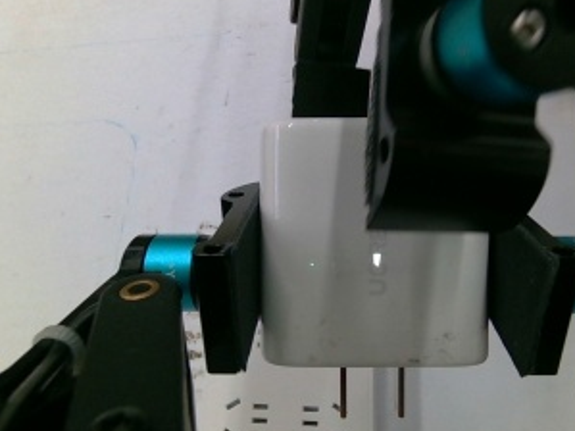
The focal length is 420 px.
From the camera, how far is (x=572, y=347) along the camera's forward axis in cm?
20.9

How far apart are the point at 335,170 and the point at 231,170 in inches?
8.37

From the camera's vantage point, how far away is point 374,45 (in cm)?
29.2

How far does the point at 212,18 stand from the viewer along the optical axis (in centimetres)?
33.4

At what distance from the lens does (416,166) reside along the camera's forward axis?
0.236 ft

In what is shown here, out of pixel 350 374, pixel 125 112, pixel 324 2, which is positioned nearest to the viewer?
pixel 324 2

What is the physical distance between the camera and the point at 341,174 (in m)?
0.079

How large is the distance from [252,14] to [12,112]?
0.200 m

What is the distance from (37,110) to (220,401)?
0.870ft

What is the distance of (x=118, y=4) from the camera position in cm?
35.9

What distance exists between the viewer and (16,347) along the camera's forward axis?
0.279 metres

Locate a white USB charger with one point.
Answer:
(356, 229)

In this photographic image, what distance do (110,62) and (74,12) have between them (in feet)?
0.231

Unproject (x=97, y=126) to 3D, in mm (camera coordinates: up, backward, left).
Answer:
(66, -322, 139)

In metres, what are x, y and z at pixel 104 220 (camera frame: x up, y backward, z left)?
(-0.003, -0.294, 0.122)

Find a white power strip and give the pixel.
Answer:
[279,416]

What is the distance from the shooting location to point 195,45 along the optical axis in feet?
1.078

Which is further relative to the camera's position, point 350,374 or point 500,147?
point 350,374
